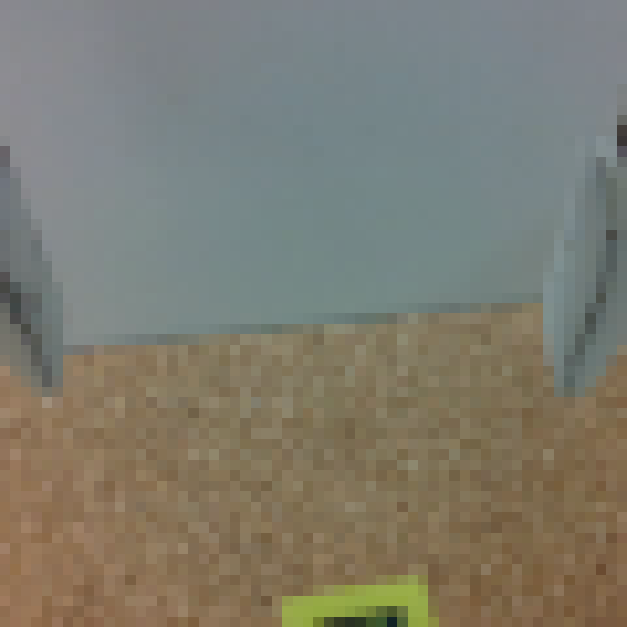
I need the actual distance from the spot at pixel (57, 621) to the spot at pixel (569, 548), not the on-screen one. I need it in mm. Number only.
142
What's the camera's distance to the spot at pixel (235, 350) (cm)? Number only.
38.2
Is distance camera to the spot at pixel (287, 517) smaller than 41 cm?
Yep.
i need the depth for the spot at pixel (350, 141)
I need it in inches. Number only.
14.0
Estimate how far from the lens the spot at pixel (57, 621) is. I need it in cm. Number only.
29.9
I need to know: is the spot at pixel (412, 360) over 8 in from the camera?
Yep.
